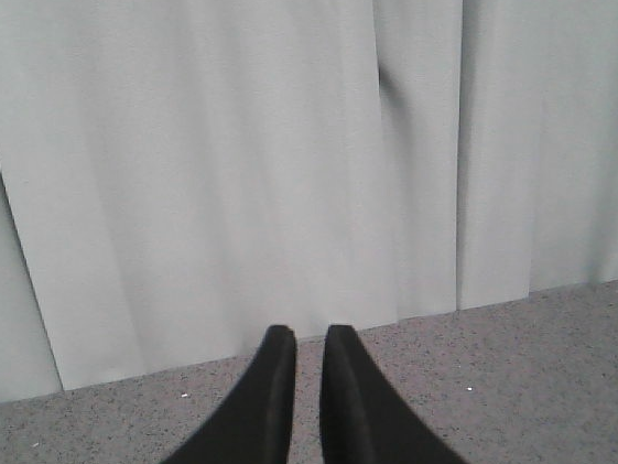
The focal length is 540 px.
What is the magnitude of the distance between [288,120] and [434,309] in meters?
0.288

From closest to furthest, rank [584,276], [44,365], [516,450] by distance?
[516,450]
[44,365]
[584,276]

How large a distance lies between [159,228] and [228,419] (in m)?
0.449

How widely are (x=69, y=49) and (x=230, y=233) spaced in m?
0.212

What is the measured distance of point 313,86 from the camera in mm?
482

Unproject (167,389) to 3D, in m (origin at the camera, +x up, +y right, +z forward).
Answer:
(-0.158, -0.142, 0.558)

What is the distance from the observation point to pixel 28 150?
44.1cm

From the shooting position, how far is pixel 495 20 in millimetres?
490

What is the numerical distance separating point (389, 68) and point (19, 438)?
0.480m

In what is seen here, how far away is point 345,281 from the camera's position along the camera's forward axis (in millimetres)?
585

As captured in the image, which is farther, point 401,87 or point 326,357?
point 401,87

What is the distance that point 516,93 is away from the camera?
526 millimetres

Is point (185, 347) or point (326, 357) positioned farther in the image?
point (185, 347)

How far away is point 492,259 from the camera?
0.610 m

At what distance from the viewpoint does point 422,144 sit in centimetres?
52.5

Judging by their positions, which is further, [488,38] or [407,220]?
[407,220]

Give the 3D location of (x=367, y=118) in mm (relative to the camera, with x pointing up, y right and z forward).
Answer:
(106, 54, 502)

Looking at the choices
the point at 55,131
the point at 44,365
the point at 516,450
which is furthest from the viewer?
the point at 44,365

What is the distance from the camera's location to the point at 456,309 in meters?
0.640

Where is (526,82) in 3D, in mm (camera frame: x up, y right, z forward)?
(146, 211, 525)

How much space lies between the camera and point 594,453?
1.544ft

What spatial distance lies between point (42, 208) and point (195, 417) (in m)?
0.236

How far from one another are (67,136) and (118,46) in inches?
3.32
